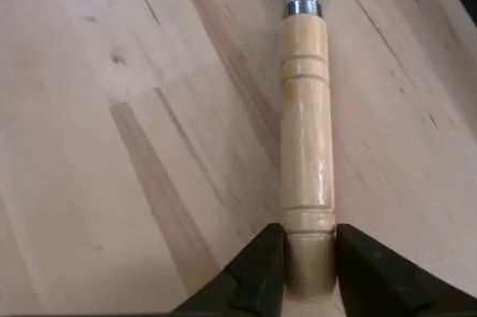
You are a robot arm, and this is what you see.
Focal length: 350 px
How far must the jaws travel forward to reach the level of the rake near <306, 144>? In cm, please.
0.6 centimeters.
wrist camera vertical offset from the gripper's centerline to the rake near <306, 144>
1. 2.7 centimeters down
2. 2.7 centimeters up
2
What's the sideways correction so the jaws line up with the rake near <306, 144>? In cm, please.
0.3 centimeters left.
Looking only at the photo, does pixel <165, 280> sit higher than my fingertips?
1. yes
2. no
2
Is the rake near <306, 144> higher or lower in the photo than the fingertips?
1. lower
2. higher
2
